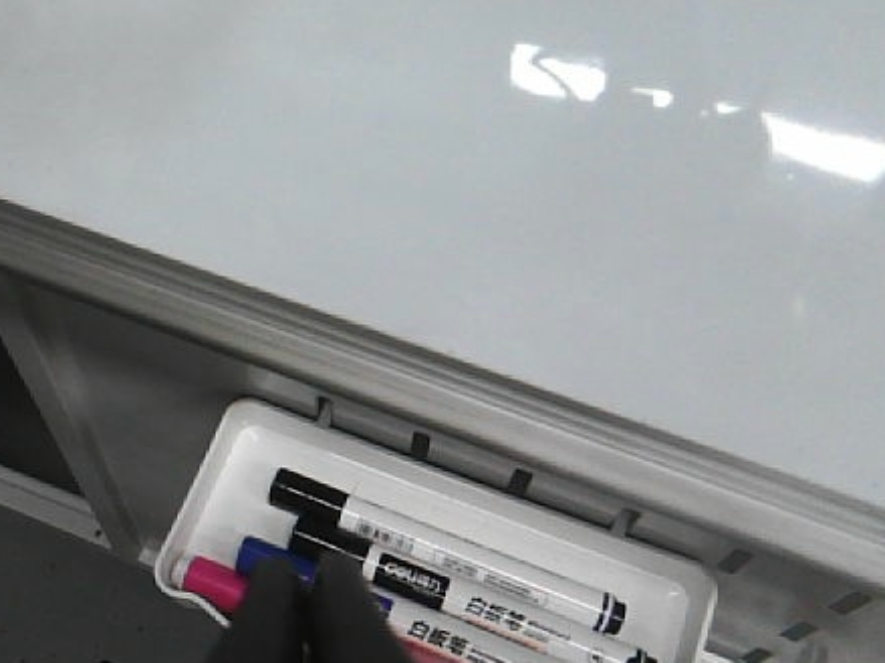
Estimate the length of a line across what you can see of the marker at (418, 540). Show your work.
Real size: about 14.3 cm
Endpoints: (273, 485), (623, 619)
Apparent size = sqrt((623 - 273)^2 + (619 - 485)^2) = 375 px
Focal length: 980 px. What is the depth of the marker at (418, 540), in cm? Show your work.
Distance = focal length * real size / apparent size = 980 * 14.3 / 375 = 37.4 cm
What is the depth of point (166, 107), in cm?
25.2
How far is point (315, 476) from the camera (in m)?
0.403
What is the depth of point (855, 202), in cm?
21.1
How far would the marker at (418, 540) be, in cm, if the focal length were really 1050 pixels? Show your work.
Distance = focal length * real size / apparent size = 1050 * 14.3 / 375 = 40.0 cm
